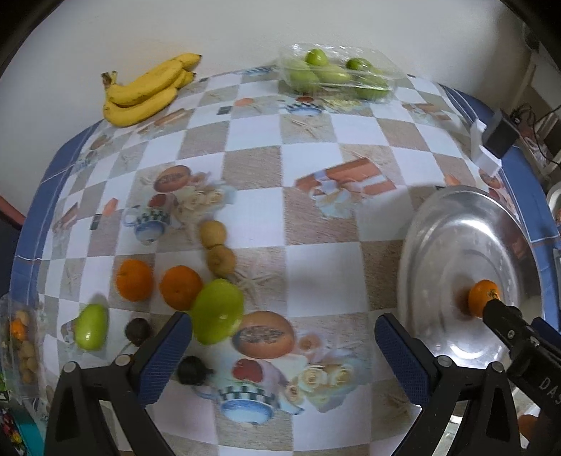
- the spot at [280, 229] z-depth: 201 millimetres
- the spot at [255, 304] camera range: 174 millimetres
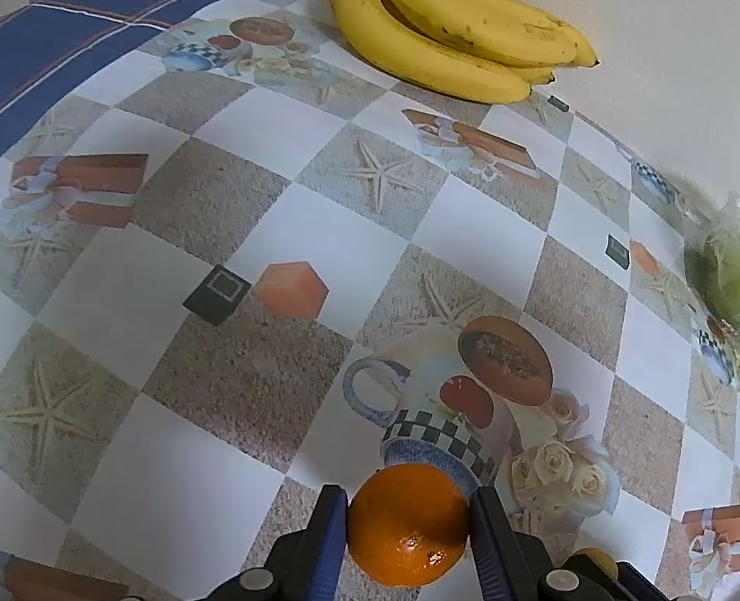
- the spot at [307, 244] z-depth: 201 millimetres
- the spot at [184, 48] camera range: 261 millimetres
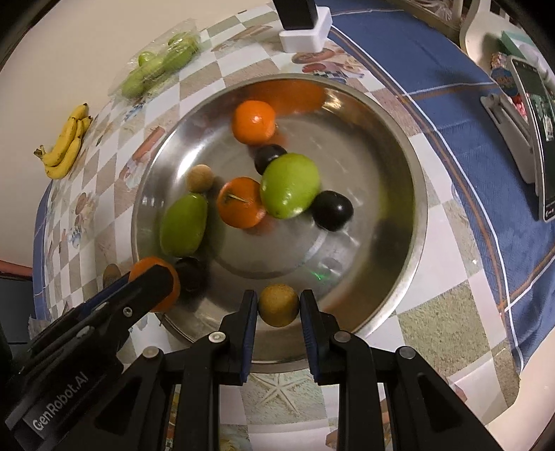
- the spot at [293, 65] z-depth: 204 millimetres
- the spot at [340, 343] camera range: 72 millimetres
